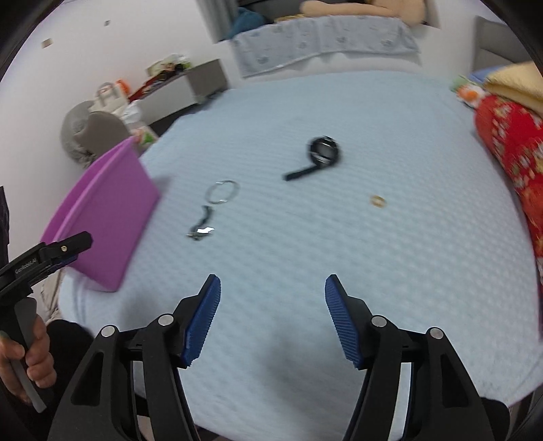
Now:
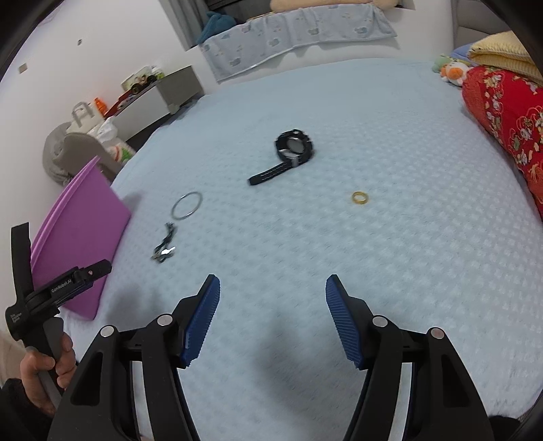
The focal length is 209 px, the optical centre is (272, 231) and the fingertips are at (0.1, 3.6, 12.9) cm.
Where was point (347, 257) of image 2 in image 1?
[367, 247]
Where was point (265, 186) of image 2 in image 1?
[297, 183]
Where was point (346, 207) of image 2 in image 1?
[367, 208]
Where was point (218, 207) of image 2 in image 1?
[253, 196]
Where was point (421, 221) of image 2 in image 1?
[425, 225]
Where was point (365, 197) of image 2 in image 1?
[382, 202]
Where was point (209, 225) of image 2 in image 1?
[246, 211]
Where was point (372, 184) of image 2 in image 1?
[388, 191]
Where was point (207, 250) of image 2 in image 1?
[246, 232]
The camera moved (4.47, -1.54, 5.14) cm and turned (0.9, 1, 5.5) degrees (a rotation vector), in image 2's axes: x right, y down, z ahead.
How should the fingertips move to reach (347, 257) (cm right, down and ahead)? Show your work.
Same point in image 1: (367, 247)
Lens distortion: too large to triangulate
Depth ≈ 22.4 cm
Right of the camera ≈ 8.5 cm
Down from the camera ≈ 2.9 cm
Offset = (right, down, depth) - fingertips = (8.5, 2.9, 22.4) - (0.1, 3.6, 12.9) = (8.4, -0.7, 9.5) cm
Between the fingers? no
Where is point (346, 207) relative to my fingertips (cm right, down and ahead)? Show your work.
Same point in image 1: (367, 208)
Lens distortion: too large to triangulate
Depth ≈ 26.5 cm
Right of the camera ≈ 9.9 cm
Down from the camera ≈ -3.2 cm
Offset = (right, down, depth) - fingertips = (9.9, -3.2, 26.5) - (0.1, 3.6, 12.9) = (9.8, -6.8, 13.6) cm
Between the fingers? no
